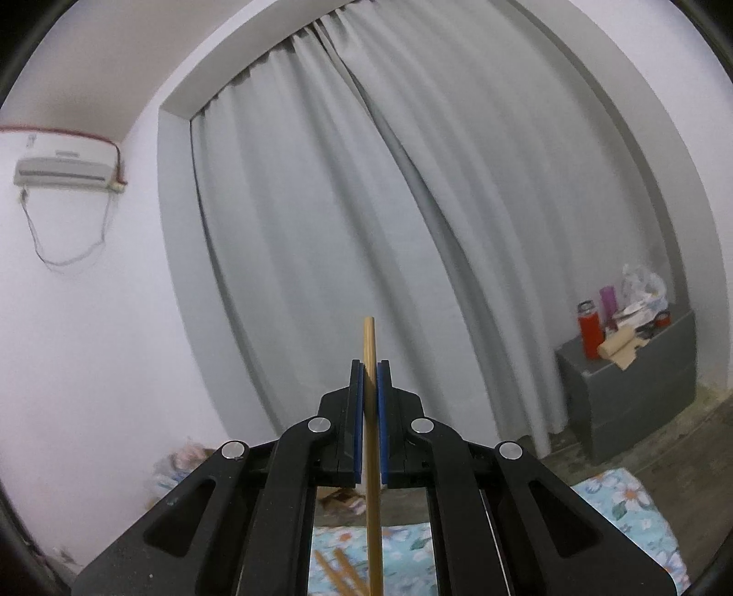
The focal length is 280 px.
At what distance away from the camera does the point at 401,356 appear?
3.295ft

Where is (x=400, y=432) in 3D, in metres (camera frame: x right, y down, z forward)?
(0.009, 0.038, 0.079)

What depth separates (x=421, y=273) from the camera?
0.913 m

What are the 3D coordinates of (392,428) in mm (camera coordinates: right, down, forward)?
(7, 37, 80)

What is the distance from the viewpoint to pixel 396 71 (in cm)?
78.9

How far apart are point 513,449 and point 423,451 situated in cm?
2.5

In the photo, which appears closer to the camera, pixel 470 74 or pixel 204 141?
pixel 470 74

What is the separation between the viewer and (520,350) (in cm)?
89.8

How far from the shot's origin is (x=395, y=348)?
3.284ft

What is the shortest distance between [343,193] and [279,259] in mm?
353

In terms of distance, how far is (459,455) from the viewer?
64 millimetres

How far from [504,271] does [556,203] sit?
31.8 cm

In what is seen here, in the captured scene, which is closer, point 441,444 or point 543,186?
point 441,444

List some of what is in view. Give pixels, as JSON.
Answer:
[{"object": "chopstick", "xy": [372, 458]}, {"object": "grey cabinet", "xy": [642, 390]}, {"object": "grey curtain", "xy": [366, 183]}, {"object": "red bottle", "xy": [589, 330]}]

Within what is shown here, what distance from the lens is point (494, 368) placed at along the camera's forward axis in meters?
0.975

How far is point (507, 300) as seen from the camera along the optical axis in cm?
90.1

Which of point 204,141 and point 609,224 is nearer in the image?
point 609,224

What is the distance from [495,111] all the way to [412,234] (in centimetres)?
55.4
